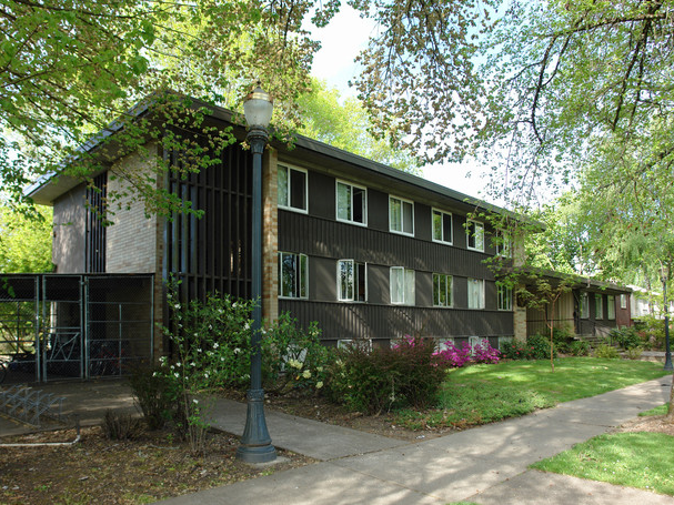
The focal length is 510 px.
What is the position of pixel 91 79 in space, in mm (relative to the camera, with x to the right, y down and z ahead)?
(-3238, -2285, 6742)

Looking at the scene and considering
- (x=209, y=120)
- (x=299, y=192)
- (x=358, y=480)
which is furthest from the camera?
(x=299, y=192)

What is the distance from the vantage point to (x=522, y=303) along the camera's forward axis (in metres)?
26.5

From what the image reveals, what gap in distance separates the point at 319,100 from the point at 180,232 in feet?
77.0

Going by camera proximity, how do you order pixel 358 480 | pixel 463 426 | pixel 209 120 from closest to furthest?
pixel 358 480
pixel 463 426
pixel 209 120

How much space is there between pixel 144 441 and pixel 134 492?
2.01m

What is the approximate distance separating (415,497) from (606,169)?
31.9ft

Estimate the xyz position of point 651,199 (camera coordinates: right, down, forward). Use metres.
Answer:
(7.39, -1.25, 12.19)

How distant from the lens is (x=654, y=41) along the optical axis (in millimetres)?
10887

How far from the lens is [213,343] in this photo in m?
6.70

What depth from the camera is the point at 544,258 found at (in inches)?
1574

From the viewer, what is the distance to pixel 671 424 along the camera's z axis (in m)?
8.21

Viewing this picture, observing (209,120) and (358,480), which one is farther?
(209,120)

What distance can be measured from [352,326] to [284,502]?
1173 centimetres

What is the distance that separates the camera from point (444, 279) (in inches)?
855

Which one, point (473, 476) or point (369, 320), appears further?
point (369, 320)

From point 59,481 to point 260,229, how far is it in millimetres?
3556

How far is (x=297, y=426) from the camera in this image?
831cm

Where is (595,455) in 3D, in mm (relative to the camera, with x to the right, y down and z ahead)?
(3243, 2549, 6489)

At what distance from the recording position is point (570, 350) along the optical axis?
91.8 feet

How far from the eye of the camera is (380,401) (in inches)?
362

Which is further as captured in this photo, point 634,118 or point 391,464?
point 634,118

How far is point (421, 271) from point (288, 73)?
1174 centimetres
